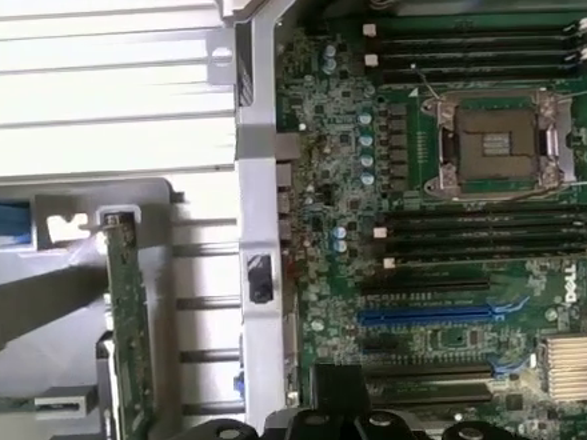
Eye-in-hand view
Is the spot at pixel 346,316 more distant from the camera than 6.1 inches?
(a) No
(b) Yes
(b)
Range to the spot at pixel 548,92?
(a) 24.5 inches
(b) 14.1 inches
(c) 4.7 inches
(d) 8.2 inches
(b)
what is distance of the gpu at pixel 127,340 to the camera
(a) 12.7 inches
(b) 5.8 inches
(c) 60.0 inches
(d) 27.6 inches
(a)
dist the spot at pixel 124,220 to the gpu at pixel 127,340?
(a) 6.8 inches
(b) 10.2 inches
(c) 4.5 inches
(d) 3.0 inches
(d)
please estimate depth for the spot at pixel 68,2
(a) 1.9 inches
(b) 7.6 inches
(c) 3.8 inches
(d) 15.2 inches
(d)
